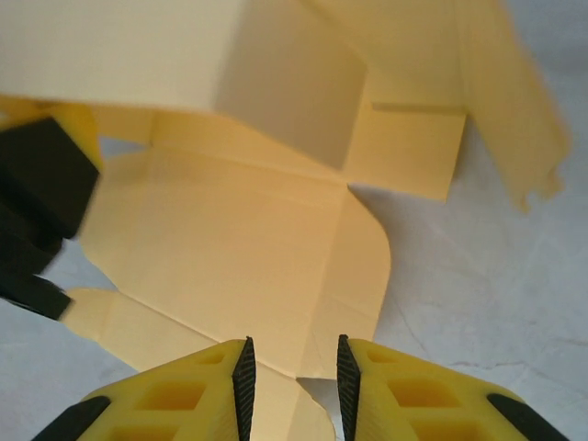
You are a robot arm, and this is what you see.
From the camera's viewpoint, the closer of the raised panel at (284, 93) and pixel (516, 336) is the raised panel at (284, 93).
Pixel (260, 115) has a depth from the camera of 0.087 metres.
From where the picture was taken, pixel (232, 81) is about 0.081 metres away.
From where the picture was taken, pixel (37, 36) is about 0.124 metres away.
Of pixel (157, 222) and pixel (66, 132), the camera is farther from pixel (157, 222).
From the look of it, pixel (302, 67) is 0.094 metres from the camera.
distance from the raised panel at (284, 93) to pixel (37, 36) is roughly 0.097 metres
